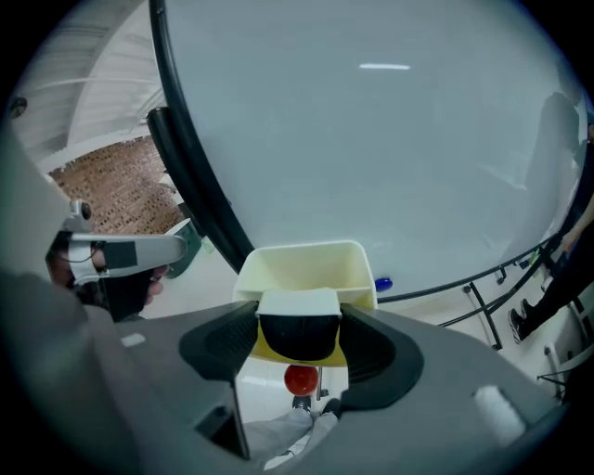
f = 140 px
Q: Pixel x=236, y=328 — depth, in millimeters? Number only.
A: 61
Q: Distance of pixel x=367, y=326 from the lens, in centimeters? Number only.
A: 5.6
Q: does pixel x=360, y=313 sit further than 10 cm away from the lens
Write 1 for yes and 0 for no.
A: 0
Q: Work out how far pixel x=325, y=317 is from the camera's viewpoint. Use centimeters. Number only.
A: 7.2
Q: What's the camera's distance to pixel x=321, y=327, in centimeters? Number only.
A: 7.3
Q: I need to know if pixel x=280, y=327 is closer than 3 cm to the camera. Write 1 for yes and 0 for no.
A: 0
